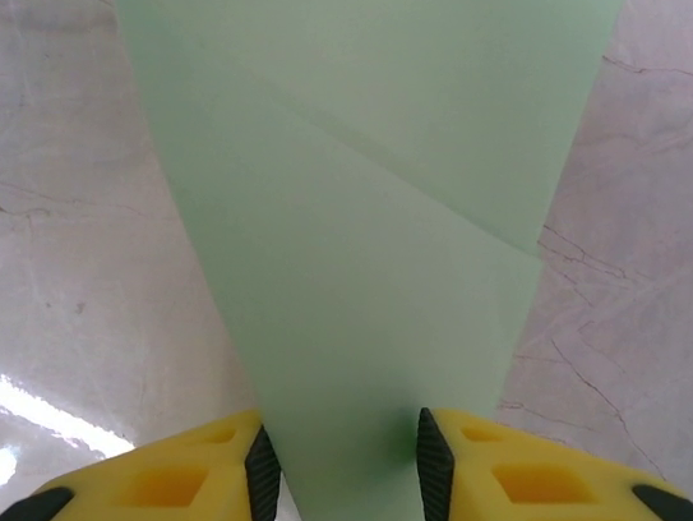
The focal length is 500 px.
Question: How long would a straight line from the paper near x=360, y=231 to pixel x=42, y=399 be in centimetres?
Answer: 7.9 cm.

Question: Of pixel x=317, y=344 and pixel x=188, y=469, which lies nearer to the camera?
Answer: Pixel x=188, y=469.

Question: How far does the camera sit from the paper near x=360, y=231 in centimetres?
Answer: 11.8 cm.

Question: Estimate the true distance between pixel x=188, y=469 and pixel x=289, y=484. Use centimetres.
Answer: 5.1 cm.

